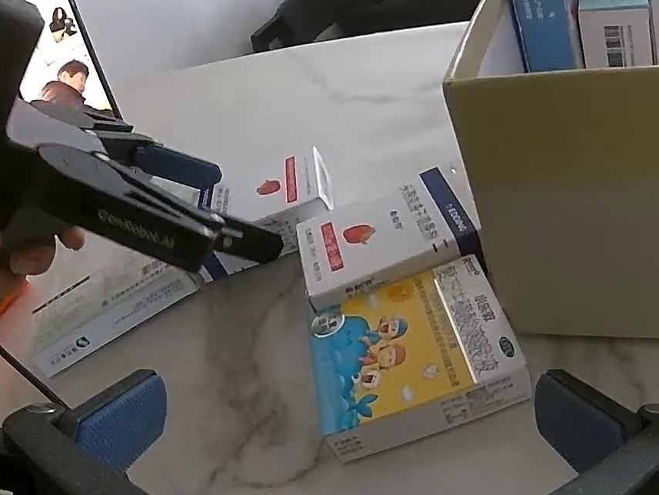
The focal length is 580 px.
I need the image direction: is the yellow cartoon box near x=415, y=357 up or down from the white strawberry box near x=407, y=232 in this shot?
Answer: down
Is the yellow cartoon box near x=415, y=357 over 110 mm wide? Write 1 for yes and 0 for no.
Answer: 0
